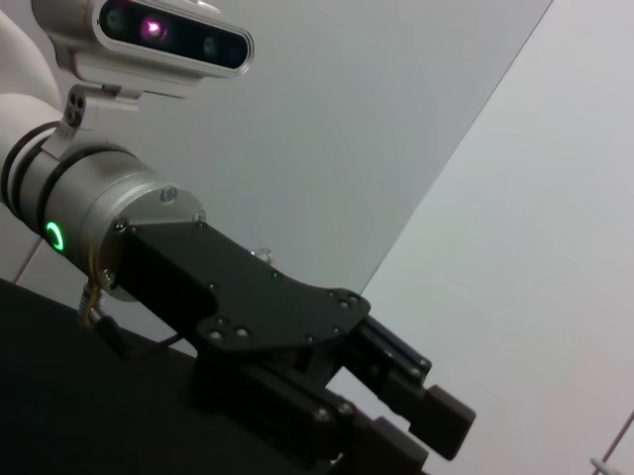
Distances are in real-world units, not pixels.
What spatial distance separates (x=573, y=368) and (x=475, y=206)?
9.50 inches

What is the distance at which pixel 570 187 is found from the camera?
25.19 inches

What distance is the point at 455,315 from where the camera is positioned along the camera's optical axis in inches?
26.53

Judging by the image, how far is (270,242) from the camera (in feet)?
2.376

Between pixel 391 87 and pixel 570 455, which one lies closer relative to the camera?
pixel 570 455

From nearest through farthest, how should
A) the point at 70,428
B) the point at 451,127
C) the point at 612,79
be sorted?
the point at 70,428 → the point at 612,79 → the point at 451,127

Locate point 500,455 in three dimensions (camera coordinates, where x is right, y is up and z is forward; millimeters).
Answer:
(164, -201, 562)

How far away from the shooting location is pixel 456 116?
0.783 meters

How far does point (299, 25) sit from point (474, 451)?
474 mm

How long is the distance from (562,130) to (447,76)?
0.518 feet

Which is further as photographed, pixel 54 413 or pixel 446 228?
pixel 446 228

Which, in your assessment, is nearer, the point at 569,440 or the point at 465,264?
the point at 569,440

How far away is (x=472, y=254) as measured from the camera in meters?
0.695

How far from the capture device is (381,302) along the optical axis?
2.528 ft

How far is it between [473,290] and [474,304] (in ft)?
0.057

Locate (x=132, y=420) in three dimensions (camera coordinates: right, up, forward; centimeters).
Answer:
(-17.2, -16.2, 54.3)

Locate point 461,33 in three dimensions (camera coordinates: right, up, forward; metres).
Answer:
(0.169, 0.254, 0.744)

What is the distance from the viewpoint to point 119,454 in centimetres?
48.7

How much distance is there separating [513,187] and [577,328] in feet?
0.640

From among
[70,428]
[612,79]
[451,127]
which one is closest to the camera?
[70,428]

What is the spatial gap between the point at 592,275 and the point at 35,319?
54.1 cm

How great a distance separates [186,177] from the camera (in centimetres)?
65.0

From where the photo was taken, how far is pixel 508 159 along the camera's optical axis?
0.721m
